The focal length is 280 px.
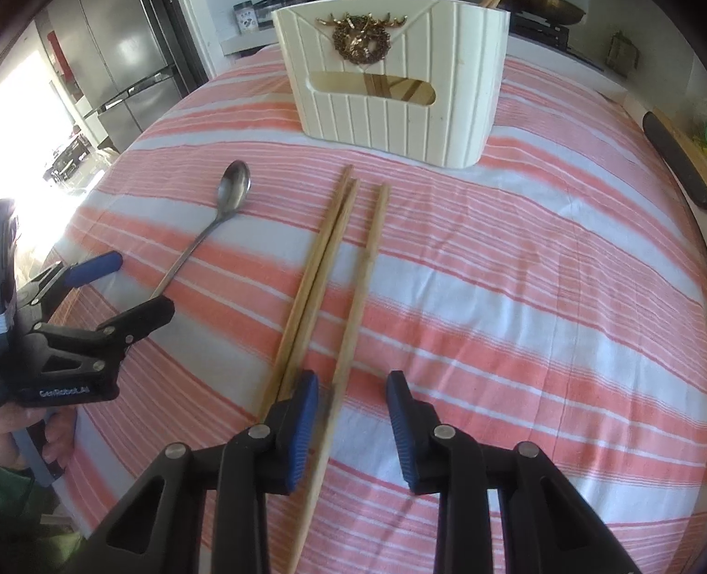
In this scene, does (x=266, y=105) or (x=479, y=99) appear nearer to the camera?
(x=479, y=99)

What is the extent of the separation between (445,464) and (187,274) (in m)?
0.180

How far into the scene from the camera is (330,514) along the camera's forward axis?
9.5cm

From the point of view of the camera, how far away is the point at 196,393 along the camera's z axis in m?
0.127

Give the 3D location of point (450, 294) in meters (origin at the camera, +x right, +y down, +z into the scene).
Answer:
(0.050, 0.004, 0.141)

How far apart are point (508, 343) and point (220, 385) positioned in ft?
0.486

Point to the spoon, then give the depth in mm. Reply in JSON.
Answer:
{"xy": [221, 217], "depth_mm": 184}

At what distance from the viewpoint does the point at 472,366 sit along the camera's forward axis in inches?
4.81

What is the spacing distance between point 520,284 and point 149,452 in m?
0.233

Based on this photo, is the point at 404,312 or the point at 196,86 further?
the point at 196,86

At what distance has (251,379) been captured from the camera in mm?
129

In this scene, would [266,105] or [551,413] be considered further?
[266,105]

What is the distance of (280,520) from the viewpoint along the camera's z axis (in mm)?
92

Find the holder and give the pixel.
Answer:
[392,77]

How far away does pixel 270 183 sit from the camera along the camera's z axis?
0.197 m

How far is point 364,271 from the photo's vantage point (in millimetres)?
151

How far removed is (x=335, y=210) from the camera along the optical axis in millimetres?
172

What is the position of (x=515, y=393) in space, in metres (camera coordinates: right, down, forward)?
(0.078, 0.050, 0.113)

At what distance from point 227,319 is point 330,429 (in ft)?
0.267
